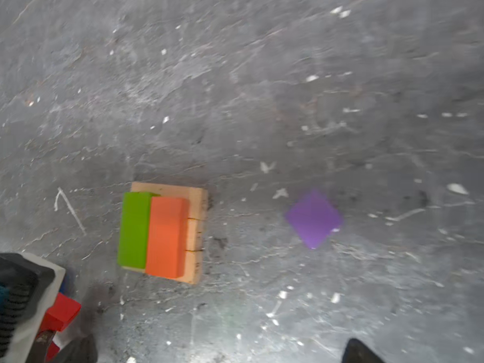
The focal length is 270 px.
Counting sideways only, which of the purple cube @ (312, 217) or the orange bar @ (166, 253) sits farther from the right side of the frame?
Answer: the orange bar
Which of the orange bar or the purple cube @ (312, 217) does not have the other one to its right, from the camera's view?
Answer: the purple cube
